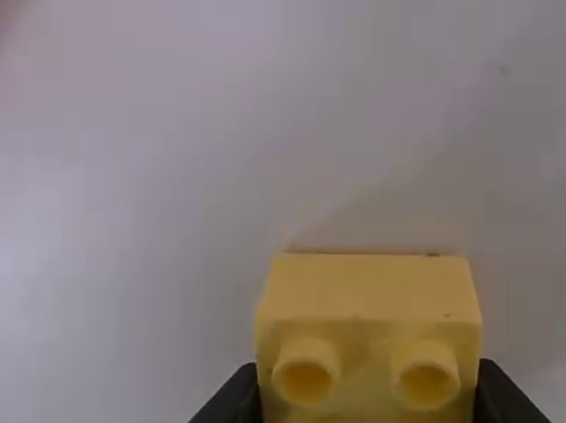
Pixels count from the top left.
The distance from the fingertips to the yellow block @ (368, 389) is 1.6 cm.
